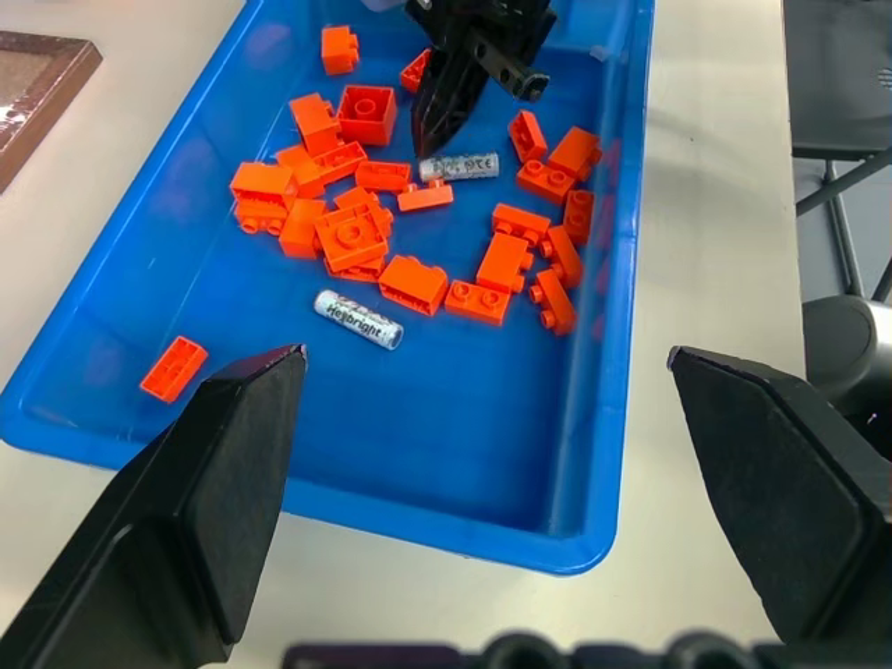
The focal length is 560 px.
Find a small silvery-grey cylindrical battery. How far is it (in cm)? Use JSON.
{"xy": [329, 305], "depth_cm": 26.5}
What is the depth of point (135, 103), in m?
0.353
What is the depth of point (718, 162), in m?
0.324
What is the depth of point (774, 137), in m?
0.334
